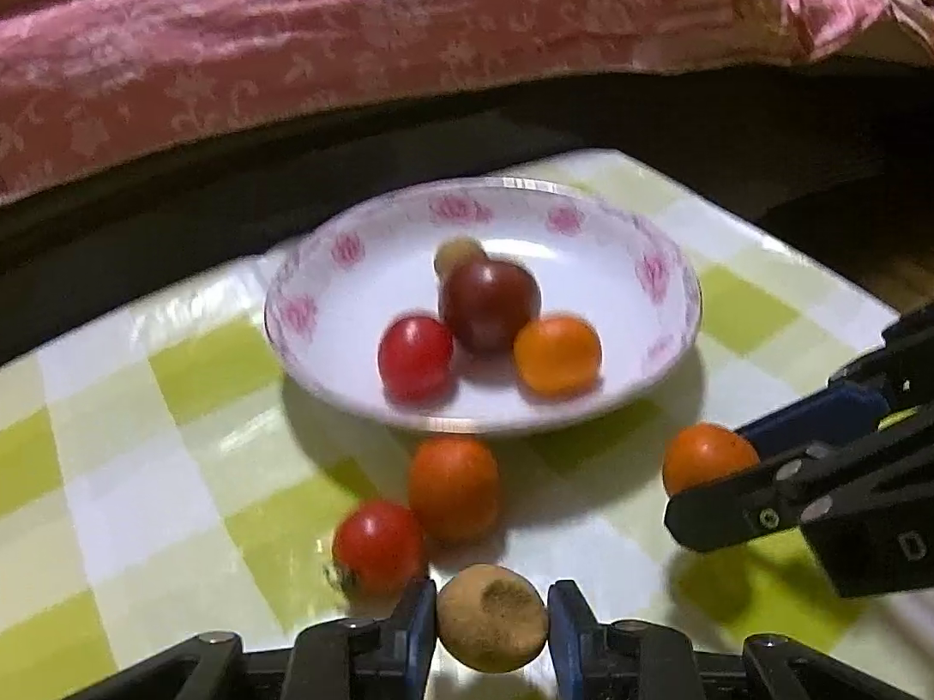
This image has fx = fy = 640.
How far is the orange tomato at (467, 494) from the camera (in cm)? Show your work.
Actual size ≈ 3.0 cm
Edges: (407, 494), (502, 494)
Size in the image = 502 − 407 = 95 px
Distance from the camera = focal length × actual size / size in the image = 640 × 3.0 / 95 = 20.2 cm
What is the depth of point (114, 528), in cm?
21.1
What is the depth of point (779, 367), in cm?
27.3
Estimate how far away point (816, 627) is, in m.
0.186
